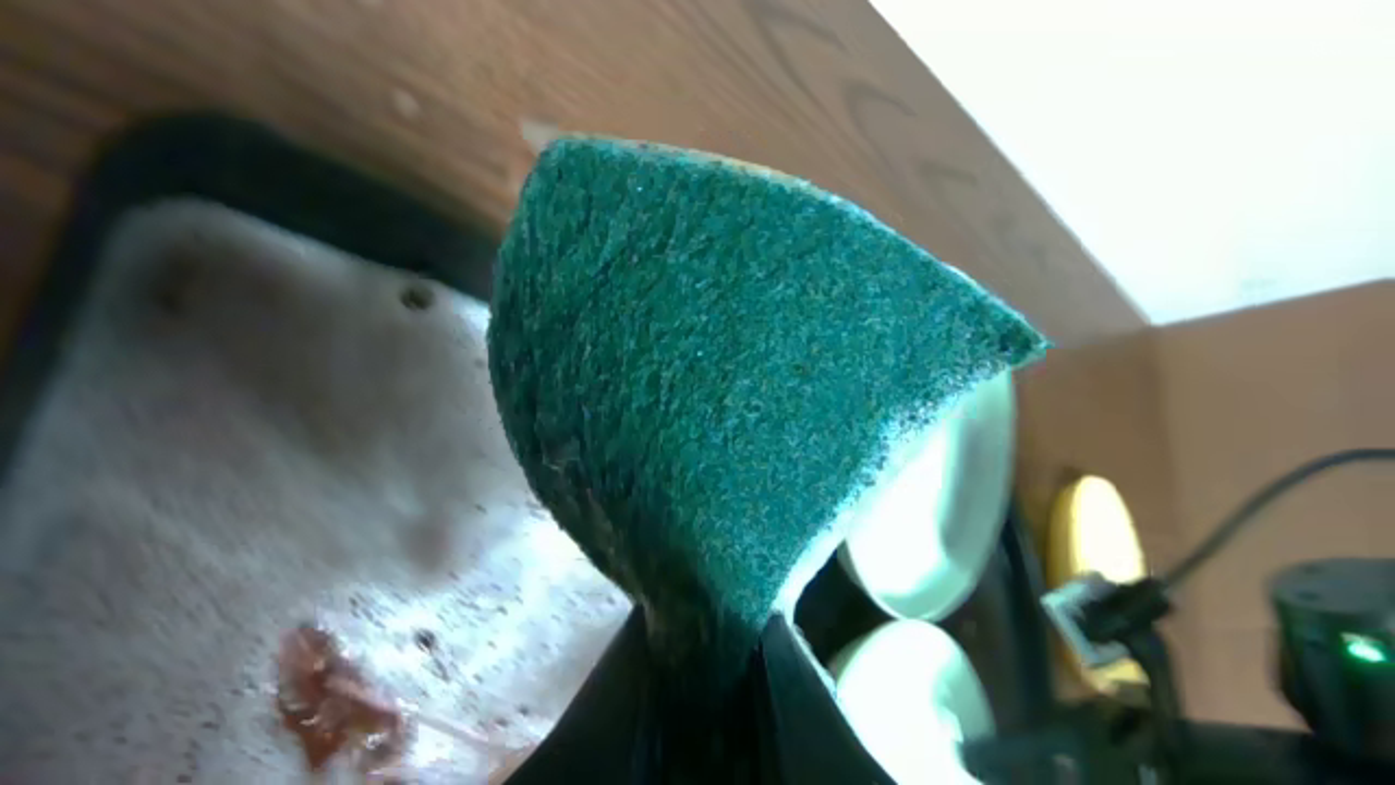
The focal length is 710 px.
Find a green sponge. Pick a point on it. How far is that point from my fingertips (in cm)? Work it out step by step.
Where the fingertips would meet: pixel (695, 644), depth ≈ 9.5 cm
Green sponge: pixel (737, 339), depth ≈ 8.7 cm
Ahead = object depth - fingertip depth = 8.7 - 9.5 = -0.8 cm
Right of the fingertips ≈ 0.5 cm
Down from the fingertips ≈ -4.0 cm
Total distance = √(ahead² + right² + down²) = √((-0.8)² + 0.5² + (-4.0)²) = 4.1 cm
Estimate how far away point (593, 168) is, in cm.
9.1
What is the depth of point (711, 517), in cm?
8.4
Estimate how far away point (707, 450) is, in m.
0.09
